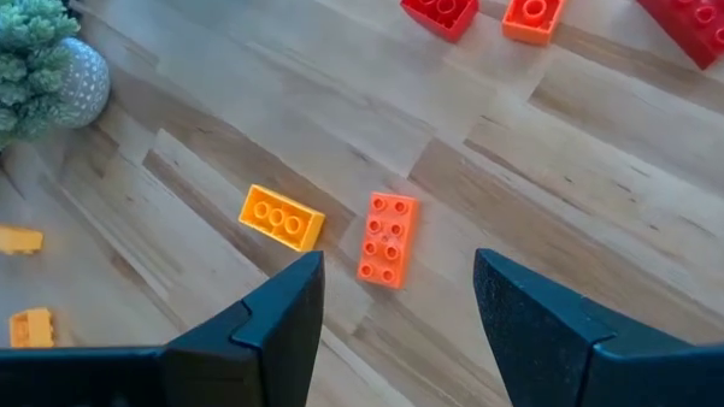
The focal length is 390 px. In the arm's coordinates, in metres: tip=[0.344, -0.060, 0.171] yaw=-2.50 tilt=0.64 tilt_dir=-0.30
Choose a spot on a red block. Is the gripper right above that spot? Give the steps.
Red block: at (694, 9)
Where the gripper would land: (484, 259)
Gap right in the picture ≈ 0.127 m
Gap up in the picture ≈ 0.145 m
Picture right, in the arm's axes = (cos(yaw), sin(yaw)) = (cos(-2.50), sin(-2.50)) = (-0.801, -0.598)
Picture up, in the arm's axes = (-sin(yaw), cos(yaw)) = (0.598, -0.801)
Move = gap right * picture right + gap up * picture up = 0.127 * (-0.801, -0.598) + 0.145 * (0.598, -0.801) = (-0.015, -0.192) m
New position = tip + move = (0.344, -0.060) + (-0.015, -0.192) = (0.329, -0.252) m
Length of the move = sqrt((-0.015)^2 + (-0.192)^2) = 0.193 m
Lined up (within 0.02 m)? 0.193 >= 0.02, so no
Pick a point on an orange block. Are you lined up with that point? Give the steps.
Orange block: at (387, 245)
Where the gripper would land: (484, 259)
Gap right in the picture ≈ -0.063 m
Gap up in the picture ≈ 0.011 m
Picture right, in the arm's axes = (cos(yaw), sin(yaw)) = (cos(-2.50), sin(-2.50)) = (-0.801, -0.598)
Picture up, in the arm's axes = (-sin(yaw), cos(yaw)) = (0.598, -0.801)
Move = gap right * picture right + gap up * picture up = -0.063 * (-0.801, -0.598) + 0.011 * (0.598, -0.801) = (0.057, 0.029) m
New position = tip + move = (0.344, -0.060) + (0.057, 0.029) = (0.401, -0.031) m
Length of the move = sqrt(0.057^2 + 0.029^2) = 0.064 m
Lined up (within 0.02 m)? 0.064 >= 0.02, so no
